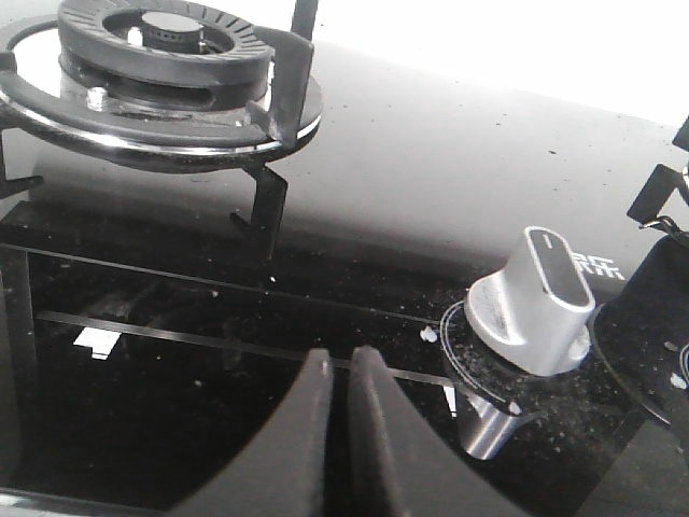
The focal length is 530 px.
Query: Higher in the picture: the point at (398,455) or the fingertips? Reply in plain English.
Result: In the picture, the fingertips appear higher than the point at (398,455).
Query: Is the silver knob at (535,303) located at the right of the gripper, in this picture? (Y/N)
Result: Y
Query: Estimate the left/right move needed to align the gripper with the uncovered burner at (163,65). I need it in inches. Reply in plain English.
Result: The lateral move that lines the hand up with the uncovered burner at (163,65) is 3.4 in to the left.
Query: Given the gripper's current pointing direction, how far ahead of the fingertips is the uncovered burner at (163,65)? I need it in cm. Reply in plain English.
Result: The gripper's remaining advance to be level with the uncovered burner at (163,65) is 17.4 cm.
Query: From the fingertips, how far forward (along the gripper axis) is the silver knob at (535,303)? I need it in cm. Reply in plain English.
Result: The remaining forward travel before the fingers are even with the silver knob at (535,303) is 4.9 cm.
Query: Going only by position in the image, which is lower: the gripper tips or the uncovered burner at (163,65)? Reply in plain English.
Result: In the image, the gripper tips appear lower than the uncovered burner at (163,65).
